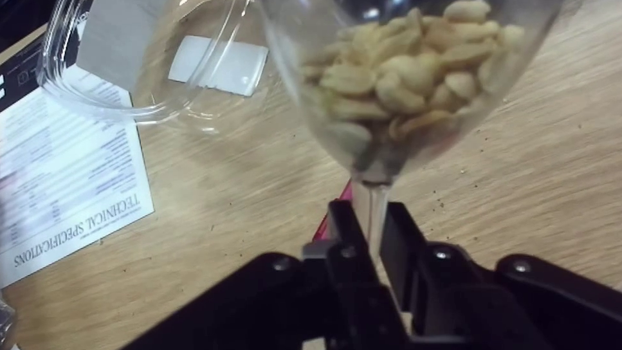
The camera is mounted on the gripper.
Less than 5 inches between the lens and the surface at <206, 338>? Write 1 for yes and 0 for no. 1
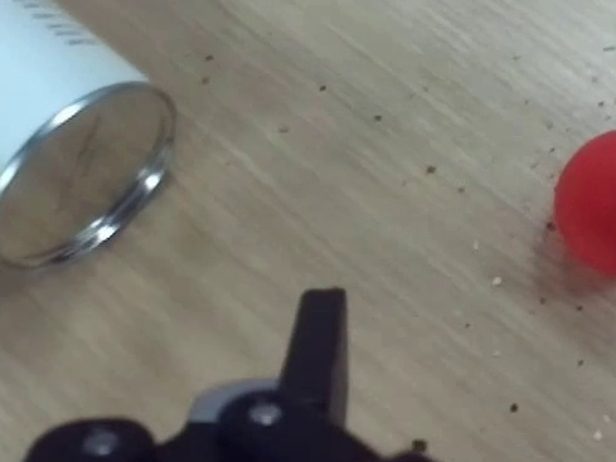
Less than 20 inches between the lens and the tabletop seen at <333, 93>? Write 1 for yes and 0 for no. 1
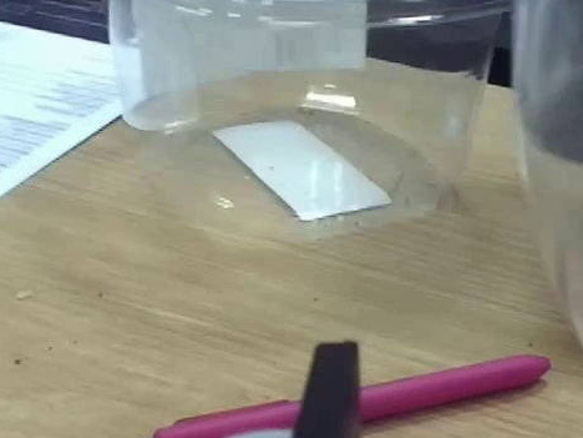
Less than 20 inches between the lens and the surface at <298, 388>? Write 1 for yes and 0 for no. 1
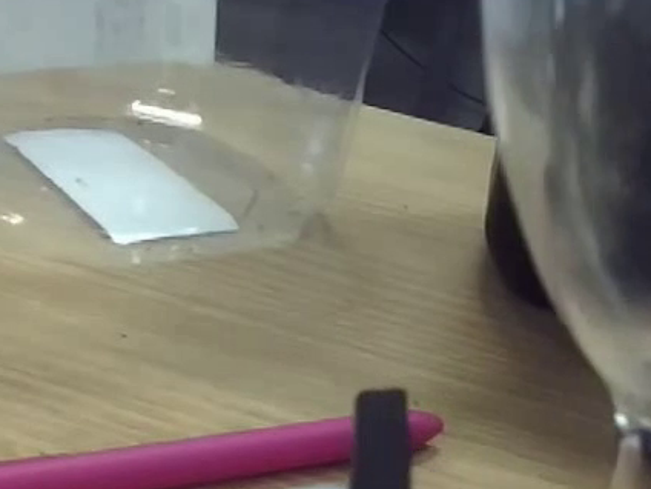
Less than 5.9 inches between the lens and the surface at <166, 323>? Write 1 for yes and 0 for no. 0
